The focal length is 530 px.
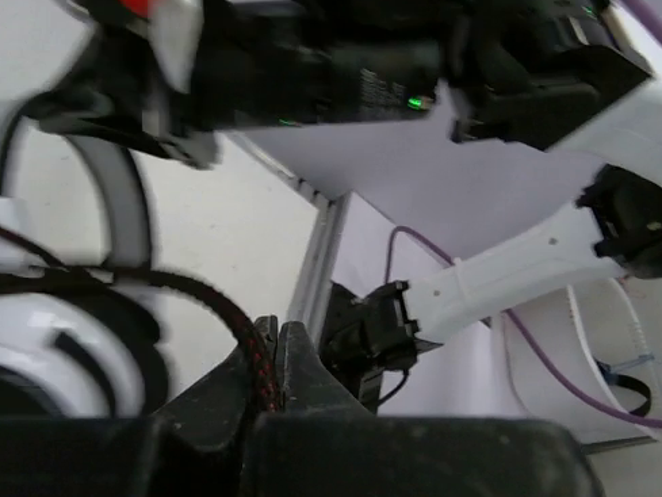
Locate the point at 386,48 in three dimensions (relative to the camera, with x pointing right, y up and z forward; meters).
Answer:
(0.023, 0.083, 0.226)

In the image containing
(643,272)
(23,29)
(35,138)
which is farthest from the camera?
(23,29)

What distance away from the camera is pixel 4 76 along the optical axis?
0.526m

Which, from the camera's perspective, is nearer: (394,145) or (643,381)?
(394,145)

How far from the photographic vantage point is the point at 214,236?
0.620 metres

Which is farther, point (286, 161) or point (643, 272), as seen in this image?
point (286, 161)

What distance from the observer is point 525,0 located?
0.755 feet

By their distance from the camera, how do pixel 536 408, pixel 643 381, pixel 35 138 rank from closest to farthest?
pixel 35 138 < pixel 536 408 < pixel 643 381

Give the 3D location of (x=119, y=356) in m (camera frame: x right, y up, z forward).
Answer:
(-0.094, -0.048, 0.228)

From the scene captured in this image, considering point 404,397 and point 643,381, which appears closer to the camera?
point 404,397

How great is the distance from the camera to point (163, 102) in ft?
0.699

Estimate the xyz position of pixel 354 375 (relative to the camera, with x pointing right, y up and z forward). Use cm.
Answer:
(2.8, -15.5, 64.2)

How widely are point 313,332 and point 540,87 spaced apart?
47.8 cm

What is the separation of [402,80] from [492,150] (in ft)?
1.852

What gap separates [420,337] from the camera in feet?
1.827

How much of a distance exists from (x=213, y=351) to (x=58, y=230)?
0.629ft

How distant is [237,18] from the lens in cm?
22.8

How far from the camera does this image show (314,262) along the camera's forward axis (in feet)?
2.436

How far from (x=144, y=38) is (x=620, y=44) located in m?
0.206

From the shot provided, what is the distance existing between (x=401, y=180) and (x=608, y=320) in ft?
1.840

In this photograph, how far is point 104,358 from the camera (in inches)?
8.73

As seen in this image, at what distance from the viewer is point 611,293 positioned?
1.084 metres

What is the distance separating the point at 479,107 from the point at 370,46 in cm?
5.3
